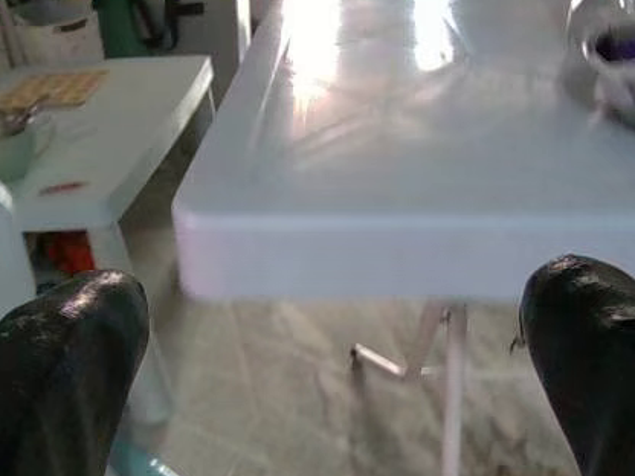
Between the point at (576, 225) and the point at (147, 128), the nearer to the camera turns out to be the point at (576, 225).
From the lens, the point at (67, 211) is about 0.83 m away.
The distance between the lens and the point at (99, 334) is 0.08 m.
